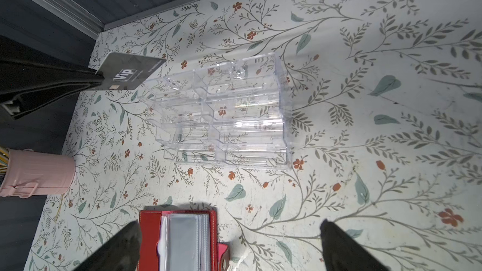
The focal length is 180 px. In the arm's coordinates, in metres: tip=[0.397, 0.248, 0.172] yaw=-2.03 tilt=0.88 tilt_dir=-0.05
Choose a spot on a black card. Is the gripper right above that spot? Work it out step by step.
Black card: pixel (126, 69)
Spot straight below the gripper: (289, 211)
Offset right in the image ≈ -0.118 m
Offset up in the image ≈ 0.127 m
Image right, in the arm's axes = (cos(yaw), sin(yaw)) = (cos(-2.03), sin(-2.03)) = (-0.443, -0.896)
Image up, in the arm's axes = (-sin(yaw), cos(yaw)) = (0.896, -0.443)
Move = offset right · image right + offset up · image up = -0.118 · (-0.443, -0.896) + 0.127 · (0.896, -0.443) = (0.166, 0.049) m
New position = tip + move = (0.397, 0.248) + (0.166, 0.049) = (0.563, 0.297) m
Distance to move = √(0.166² + 0.049²) = 0.173 m
Lined up (within 0.02 m)? 0.173 ≥ 0.02, so no
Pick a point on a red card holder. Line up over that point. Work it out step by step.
Red card holder: pixel (148, 270)
Spot straight below the gripper: (289, 211)
Offset right in the image ≈ -0.228 m
Offset up in the image ≈ -0.091 m
Image right, in the arm's axes = (cos(yaw), sin(yaw)) = (cos(-2.03), sin(-2.03)) = (-0.443, -0.896)
Image up, in the arm's axes = (-sin(yaw), cos(yaw)) = (0.896, -0.443)
Move = offset right · image right + offset up · image up = -0.228 · (-0.443, -0.896) + (-0.091) · (0.896, -0.443) = (0.019, 0.245) m
New position = tip + move = (0.397, 0.248) + (0.019, 0.245) = (0.416, 0.493) m
Distance to move = √(0.019² + 0.245²) = 0.246 m
Lined up before the move (within 0.02 m)? 0.246 ≥ 0.02, so no
